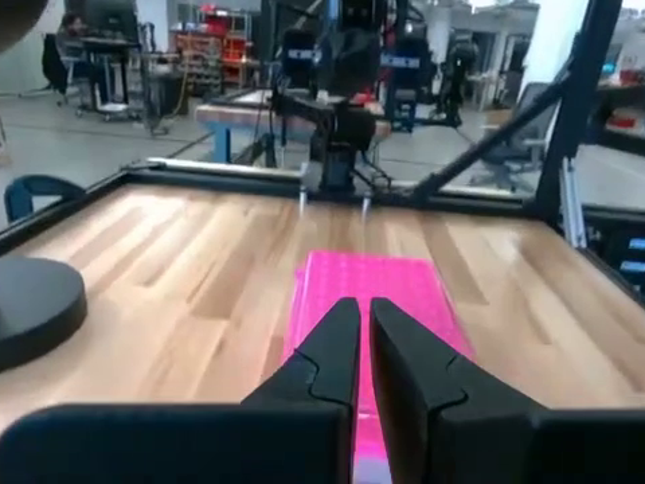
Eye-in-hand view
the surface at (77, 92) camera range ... 15.2 feet
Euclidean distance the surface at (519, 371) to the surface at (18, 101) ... 21.8 feet
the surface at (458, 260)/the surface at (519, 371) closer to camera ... The surface at (519, 371)
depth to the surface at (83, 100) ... 15.2 feet
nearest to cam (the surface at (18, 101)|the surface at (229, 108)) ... The surface at (229, 108)
